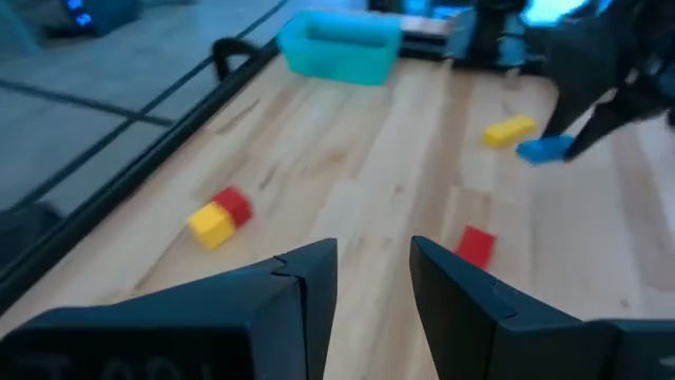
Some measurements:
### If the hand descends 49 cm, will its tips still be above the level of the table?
no

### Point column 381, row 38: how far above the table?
Its height is 3.4 cm.

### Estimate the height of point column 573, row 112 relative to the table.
It's 11.0 cm up.

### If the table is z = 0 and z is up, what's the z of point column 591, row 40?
Its height is 18.6 cm.

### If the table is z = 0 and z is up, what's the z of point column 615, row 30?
Its height is 19.1 cm.

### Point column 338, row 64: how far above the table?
Its height is 2.8 cm.

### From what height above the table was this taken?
The camera is at 29.5 cm.

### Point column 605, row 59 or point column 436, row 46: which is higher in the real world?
It's point column 605, row 59.

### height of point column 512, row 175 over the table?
It's 0.0 cm up.

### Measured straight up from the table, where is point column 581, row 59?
It's 17.3 cm up.

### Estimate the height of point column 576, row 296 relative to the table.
Its height is 0.0 cm.

